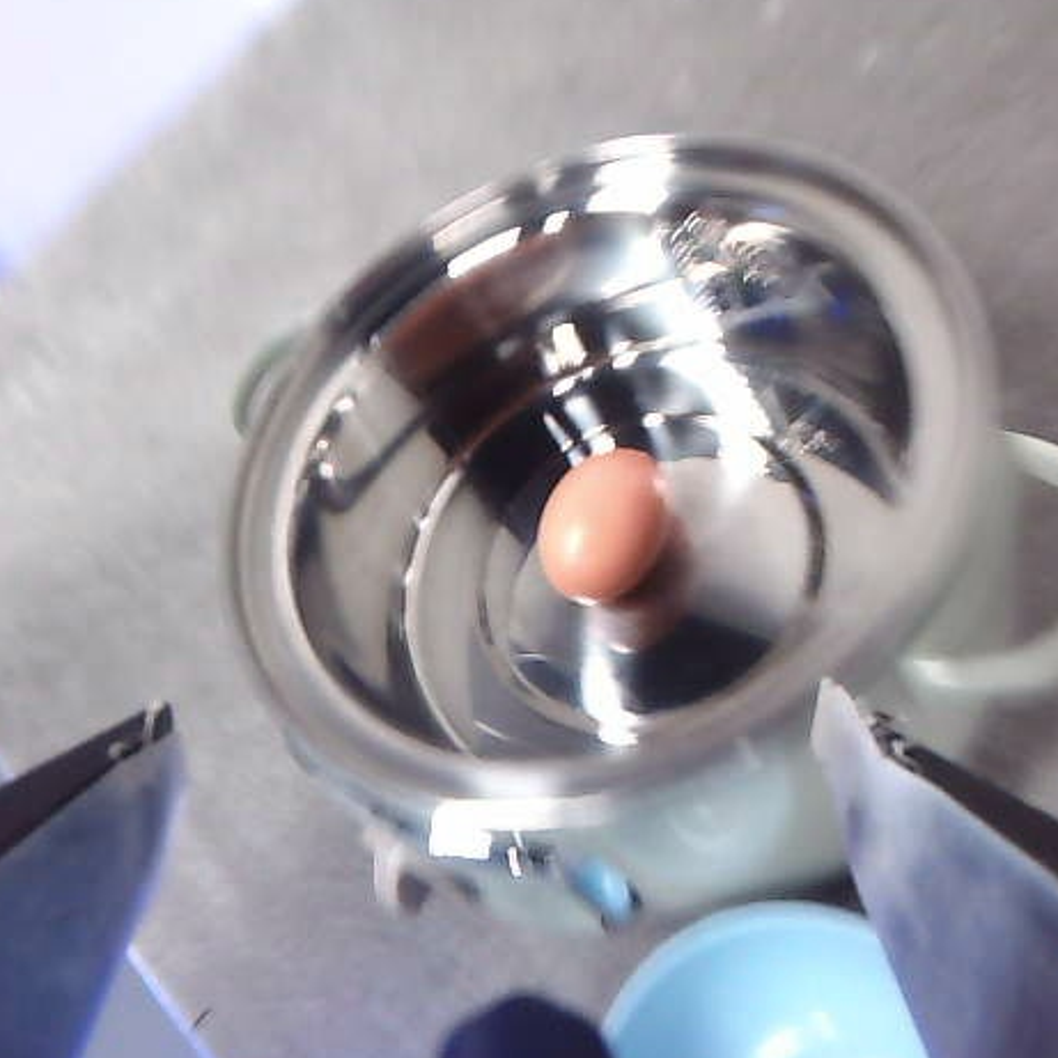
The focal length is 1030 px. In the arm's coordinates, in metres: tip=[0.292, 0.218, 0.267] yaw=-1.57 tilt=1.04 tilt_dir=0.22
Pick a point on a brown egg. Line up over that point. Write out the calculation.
Brown egg: at (604, 529)
Spot straight below the gripper: (771, 1053)
Offset right in the picture ≈ -0.022 m
Offset up in the picture ≈ 0.145 m
Picture right, in the arm's axes = (cos(yaw), sin(yaw)) = (cos(-1.57), sin(-1.57)) = (0.001, -1.000)
Picture up, in the arm's axes = (-sin(yaw), cos(yaw)) = (1.000, 0.001)
Move = offset right × picture right + offset up × picture up = -0.022 × (0.001, -1.000) + 0.145 × (1.000, 0.001) = (0.145, 0.022) m
Target = tip + move = (0.292, 0.218) + (0.145, 0.022) = (0.437, 0.240) m
Length of the move = √(0.145² + 0.022²) = 0.147 m
Lined up to begin with (within 0.02 m)? 0.147 ≥ 0.02, so no
